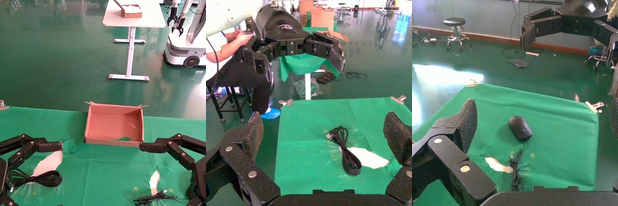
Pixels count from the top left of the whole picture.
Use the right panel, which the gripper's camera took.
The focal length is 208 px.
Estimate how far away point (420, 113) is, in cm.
202.3
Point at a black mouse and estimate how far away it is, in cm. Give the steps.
Position in the image: (520, 127)
Edge pixels: (512, 117), (527, 139)
Apparent size = sqrt((527 - 512)^2 + (139 - 117)^2) = 27 px
True size ≈ 9.1 cm
Depth = focal length * true size / apparent size = 208 * 9.1 / 27 = 70.1 cm
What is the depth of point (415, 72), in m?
2.67
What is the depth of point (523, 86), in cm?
249.2
